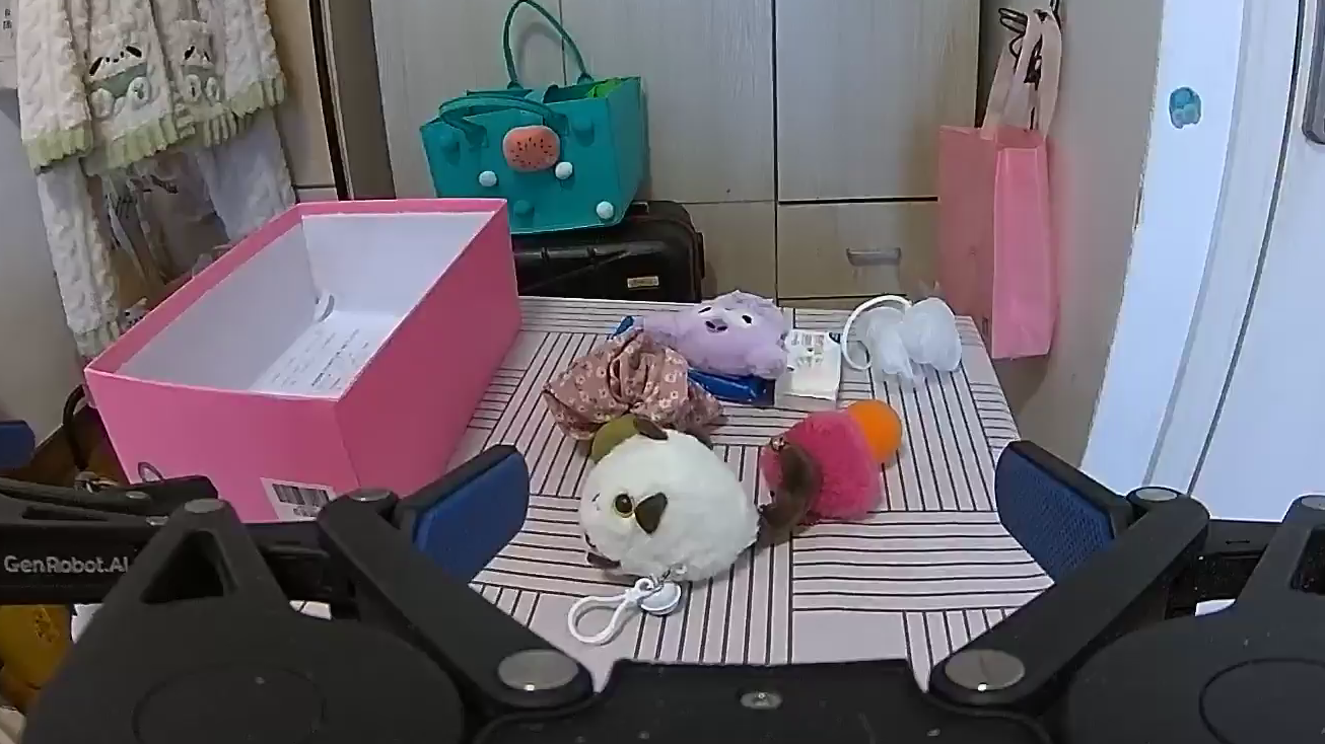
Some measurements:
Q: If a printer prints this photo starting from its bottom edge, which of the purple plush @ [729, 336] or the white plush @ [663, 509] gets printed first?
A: the white plush
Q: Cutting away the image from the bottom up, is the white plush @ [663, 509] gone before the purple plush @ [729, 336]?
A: yes
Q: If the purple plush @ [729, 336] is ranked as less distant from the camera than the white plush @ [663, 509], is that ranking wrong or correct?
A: wrong
